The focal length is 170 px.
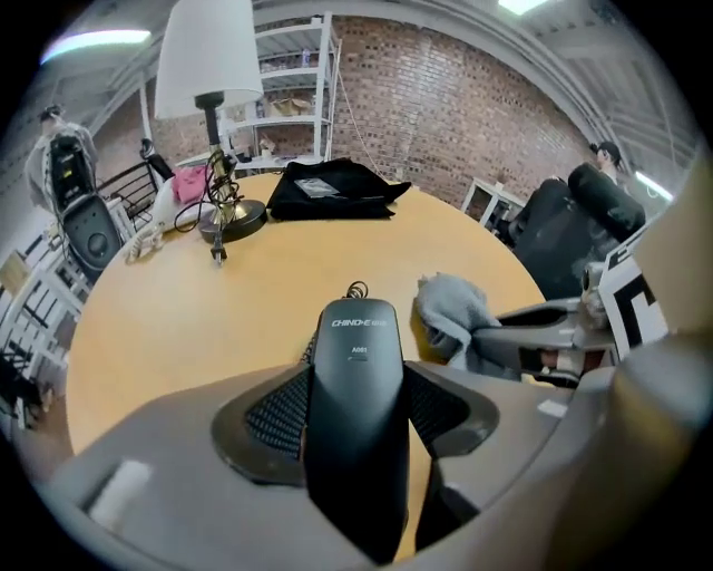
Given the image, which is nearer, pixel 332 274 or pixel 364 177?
pixel 332 274

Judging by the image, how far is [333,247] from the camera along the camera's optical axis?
0.833 feet

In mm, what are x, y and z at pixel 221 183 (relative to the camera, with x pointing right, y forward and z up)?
(-219, 208, 163)

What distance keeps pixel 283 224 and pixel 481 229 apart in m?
0.518

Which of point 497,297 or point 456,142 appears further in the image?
point 456,142

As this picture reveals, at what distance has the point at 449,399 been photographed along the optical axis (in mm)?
52

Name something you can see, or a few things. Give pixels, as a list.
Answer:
- brick wall (446, 100)

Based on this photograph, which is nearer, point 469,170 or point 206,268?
point 206,268

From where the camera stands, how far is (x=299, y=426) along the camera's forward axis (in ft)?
0.232

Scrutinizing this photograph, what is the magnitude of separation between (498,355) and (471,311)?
0.169 ft

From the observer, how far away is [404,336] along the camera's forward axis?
0.544 feet

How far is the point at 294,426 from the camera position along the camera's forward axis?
2.65 inches

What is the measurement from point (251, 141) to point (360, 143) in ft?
4.604

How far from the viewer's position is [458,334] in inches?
5.50

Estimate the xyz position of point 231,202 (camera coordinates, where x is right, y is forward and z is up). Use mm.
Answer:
(-213, 235, 138)

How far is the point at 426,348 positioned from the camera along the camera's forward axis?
0.158 metres

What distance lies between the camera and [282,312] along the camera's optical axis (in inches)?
6.62

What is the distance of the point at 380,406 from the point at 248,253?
0.823 feet
